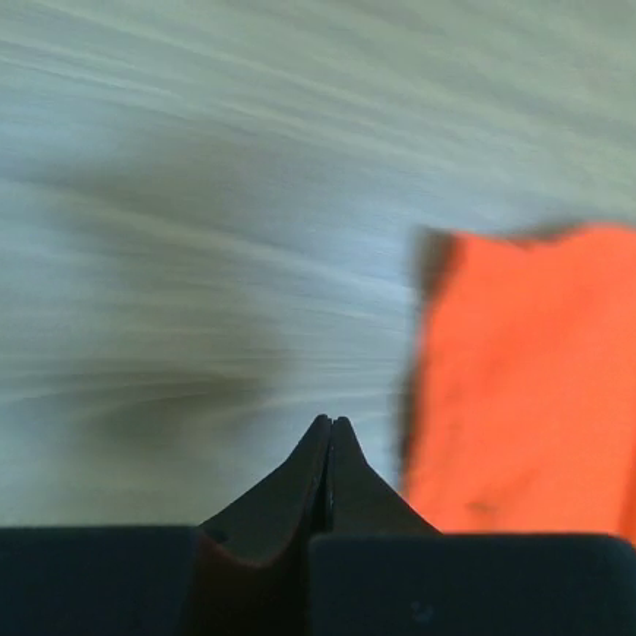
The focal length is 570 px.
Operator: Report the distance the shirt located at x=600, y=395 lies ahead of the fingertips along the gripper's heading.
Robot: ~3.9 centimetres
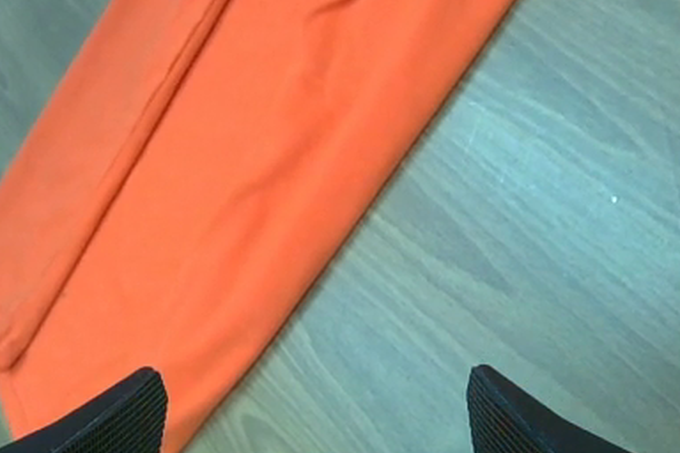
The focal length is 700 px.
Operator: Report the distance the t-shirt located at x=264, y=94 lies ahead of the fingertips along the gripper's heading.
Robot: ~23.0 centimetres
